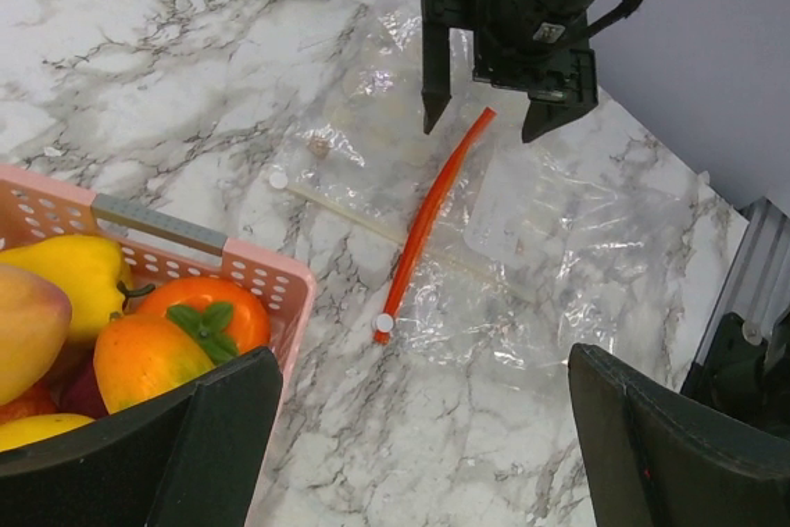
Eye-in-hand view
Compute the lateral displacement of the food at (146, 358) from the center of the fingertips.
left: 5.9 in

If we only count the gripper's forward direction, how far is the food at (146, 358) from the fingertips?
around 2.8 in

